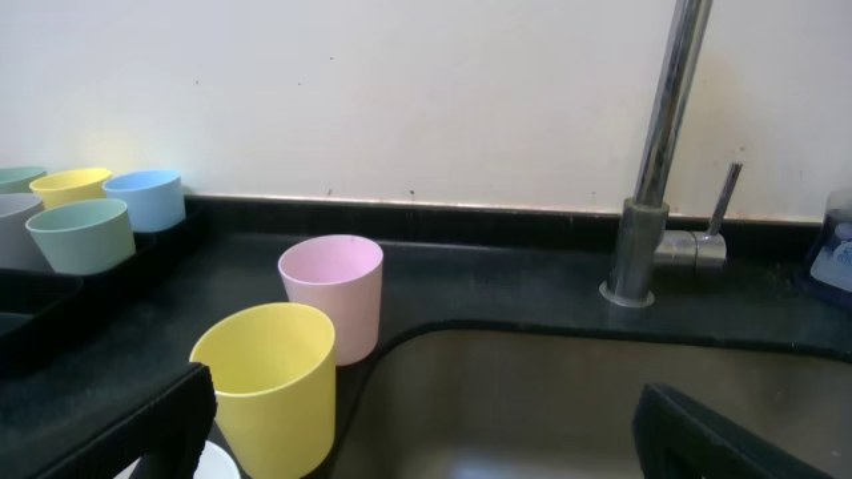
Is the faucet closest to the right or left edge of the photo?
Right.
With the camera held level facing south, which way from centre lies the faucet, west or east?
West.
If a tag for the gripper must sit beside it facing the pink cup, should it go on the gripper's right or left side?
Left.
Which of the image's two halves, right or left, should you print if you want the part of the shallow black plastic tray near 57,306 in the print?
Left.
